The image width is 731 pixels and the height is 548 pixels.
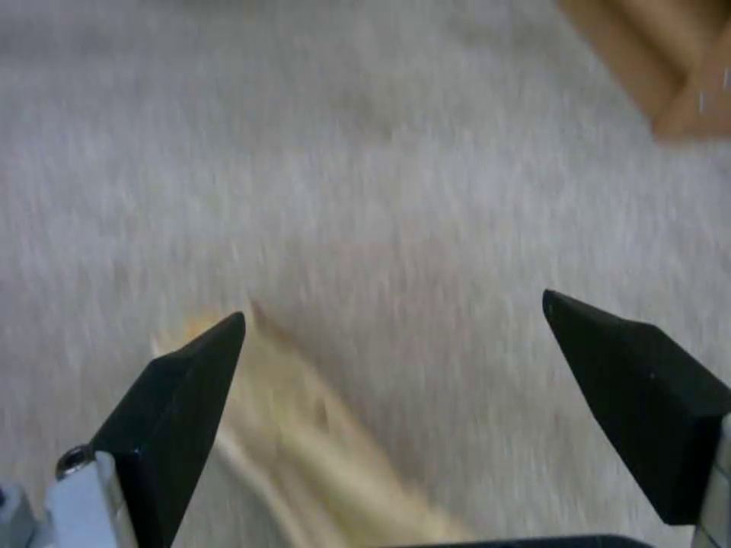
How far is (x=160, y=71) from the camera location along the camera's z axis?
0.324m

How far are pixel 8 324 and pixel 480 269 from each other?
11.77 inches

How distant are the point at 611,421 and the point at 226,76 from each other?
13.59 inches

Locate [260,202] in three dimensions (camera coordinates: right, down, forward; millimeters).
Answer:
(-77, -38, 278)

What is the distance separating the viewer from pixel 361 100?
0.356m

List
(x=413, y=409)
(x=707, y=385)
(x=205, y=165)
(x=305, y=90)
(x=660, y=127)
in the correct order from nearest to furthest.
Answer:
(x=707, y=385) → (x=413, y=409) → (x=205, y=165) → (x=305, y=90) → (x=660, y=127)

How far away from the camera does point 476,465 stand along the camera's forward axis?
21.8cm

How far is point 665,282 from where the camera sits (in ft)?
1.047

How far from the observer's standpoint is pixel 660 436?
0.079 m

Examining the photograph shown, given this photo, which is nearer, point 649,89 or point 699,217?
point 699,217

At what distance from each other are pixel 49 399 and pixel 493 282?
28.1cm

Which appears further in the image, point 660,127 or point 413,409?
point 660,127

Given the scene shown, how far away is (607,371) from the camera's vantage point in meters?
0.096

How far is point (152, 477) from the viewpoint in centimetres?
7.7

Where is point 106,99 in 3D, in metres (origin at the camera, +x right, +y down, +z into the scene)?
(-0.207, -0.102, 0.298)

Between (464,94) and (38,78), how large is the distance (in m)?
0.376

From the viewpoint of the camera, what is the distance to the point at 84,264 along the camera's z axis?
9.09 inches

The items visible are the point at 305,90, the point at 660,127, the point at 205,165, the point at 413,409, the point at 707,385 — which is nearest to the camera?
the point at 707,385

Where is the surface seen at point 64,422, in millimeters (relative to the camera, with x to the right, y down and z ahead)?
(-154, 59, 190)

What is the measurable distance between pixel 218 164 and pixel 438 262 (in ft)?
0.583

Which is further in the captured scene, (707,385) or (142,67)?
(142,67)

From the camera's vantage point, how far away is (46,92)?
0.950ft

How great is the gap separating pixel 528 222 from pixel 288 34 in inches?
10.77
